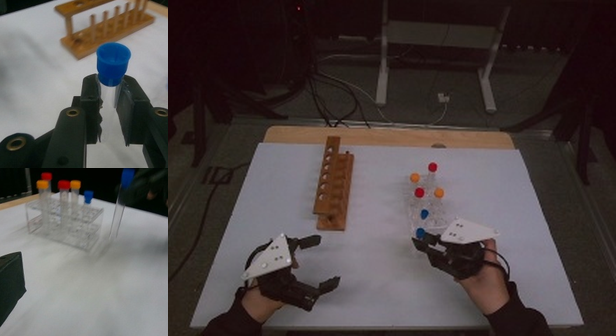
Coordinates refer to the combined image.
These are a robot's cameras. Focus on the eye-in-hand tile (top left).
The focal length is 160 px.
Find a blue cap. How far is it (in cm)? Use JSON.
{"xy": [114, 64], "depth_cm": 6.0}
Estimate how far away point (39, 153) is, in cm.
6.1
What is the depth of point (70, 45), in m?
0.32
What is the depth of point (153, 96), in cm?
25.7
